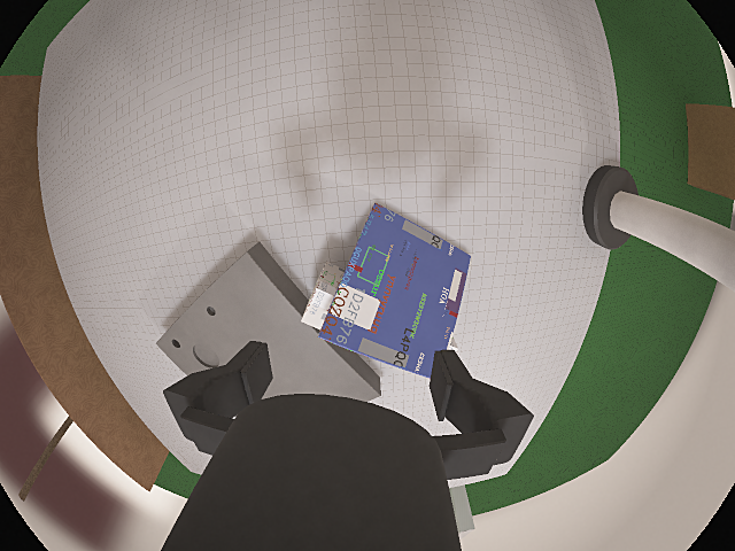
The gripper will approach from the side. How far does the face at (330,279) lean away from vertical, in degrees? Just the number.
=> 0
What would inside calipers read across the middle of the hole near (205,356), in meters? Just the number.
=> 0.033
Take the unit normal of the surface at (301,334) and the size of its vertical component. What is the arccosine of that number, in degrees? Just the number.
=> 0
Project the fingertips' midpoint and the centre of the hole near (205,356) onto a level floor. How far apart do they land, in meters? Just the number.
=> 0.181
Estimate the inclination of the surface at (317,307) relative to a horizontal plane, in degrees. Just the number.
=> 0
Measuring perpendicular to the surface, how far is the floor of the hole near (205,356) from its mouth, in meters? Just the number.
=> 0.004
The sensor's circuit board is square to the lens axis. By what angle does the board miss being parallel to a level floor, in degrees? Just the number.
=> 24
